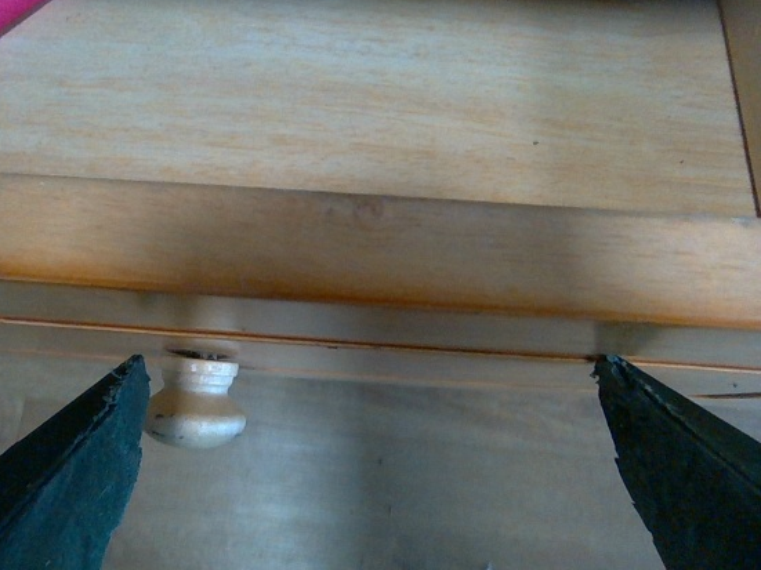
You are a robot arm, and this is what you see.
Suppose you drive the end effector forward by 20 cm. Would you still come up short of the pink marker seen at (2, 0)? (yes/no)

No.

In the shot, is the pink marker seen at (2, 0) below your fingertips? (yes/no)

No.

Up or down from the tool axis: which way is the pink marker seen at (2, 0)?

Up.

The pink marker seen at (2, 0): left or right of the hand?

Left.

